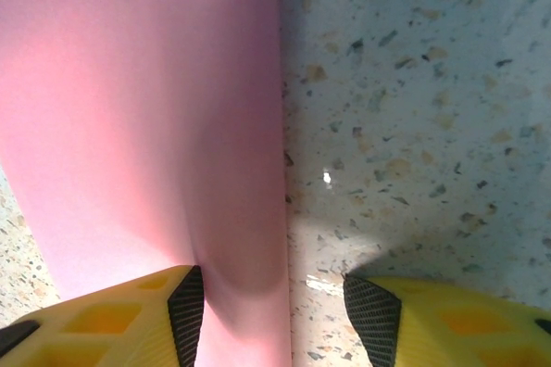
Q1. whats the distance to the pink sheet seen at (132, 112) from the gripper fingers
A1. about 2.2 in

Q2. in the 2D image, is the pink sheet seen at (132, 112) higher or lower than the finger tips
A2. higher

